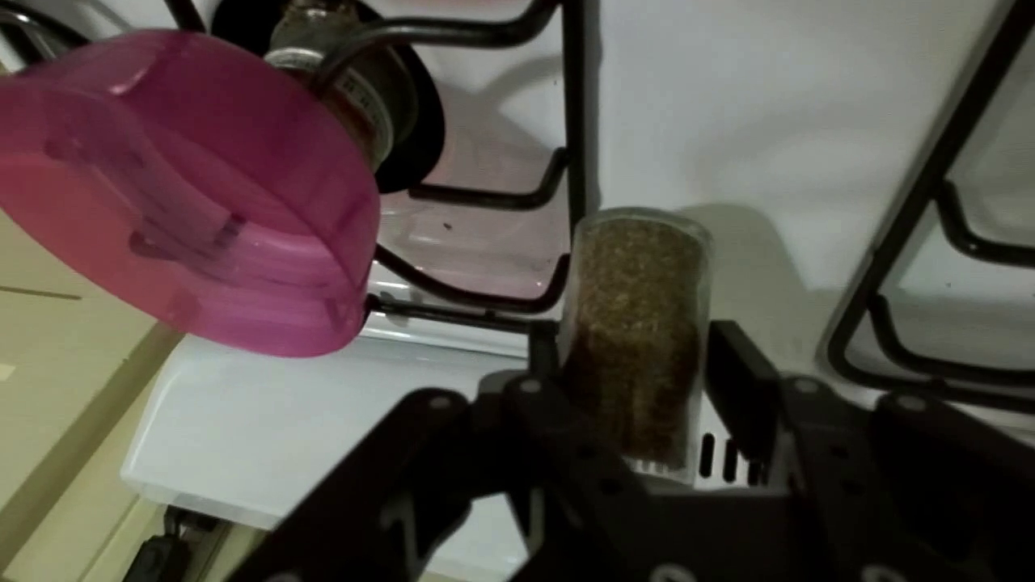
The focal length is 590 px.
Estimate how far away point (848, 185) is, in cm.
19.6
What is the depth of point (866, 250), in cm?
21.5
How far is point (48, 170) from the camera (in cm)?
18.9
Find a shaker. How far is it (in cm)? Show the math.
Position in the image: (635, 322)
Endpoints: (557, 337), (706, 348)
Apparent size = √((706 − 557)² + (348 − 337)²) = 149 px
Physical size ≈ 3.7 cm
Depth = focal length × physical size / apparent size = 590 × 3.7 / 149 = 14.7 cm
